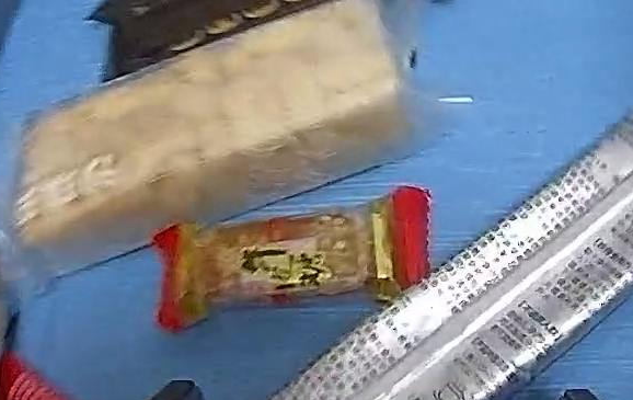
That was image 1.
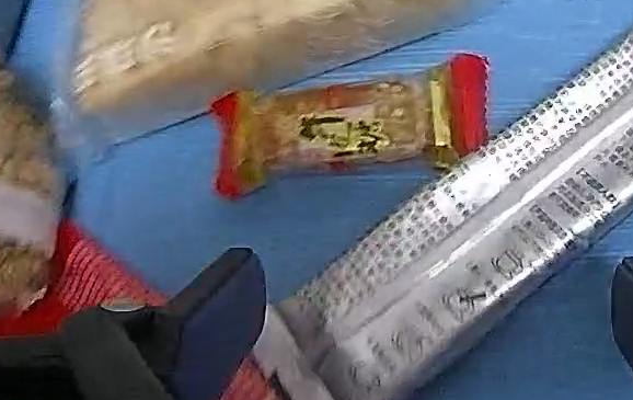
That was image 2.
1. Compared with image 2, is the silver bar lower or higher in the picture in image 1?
lower
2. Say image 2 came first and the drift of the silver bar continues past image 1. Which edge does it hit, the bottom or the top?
the bottom
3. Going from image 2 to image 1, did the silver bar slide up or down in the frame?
down
